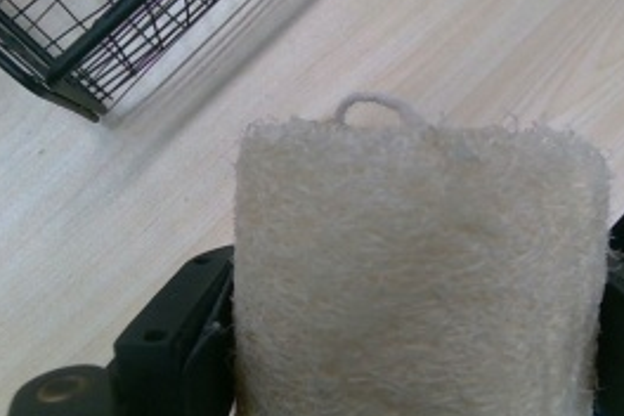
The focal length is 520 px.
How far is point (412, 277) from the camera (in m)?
0.067
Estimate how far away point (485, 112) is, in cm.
24.5
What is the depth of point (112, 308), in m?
0.209
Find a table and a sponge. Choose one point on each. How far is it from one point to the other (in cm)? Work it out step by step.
Table: pixel (1, 223), depth ≈ 19.3 cm
Sponge: pixel (419, 329), depth ≈ 6.9 cm
Offset across the image ≈ 14.5 cm
Depth offset = 19.3 − 6.9 = 12.4 cm
Straight-line distance = √(offset across the image² + depth offset²) = √(14.5² + 12.4²) = 19.1 cm
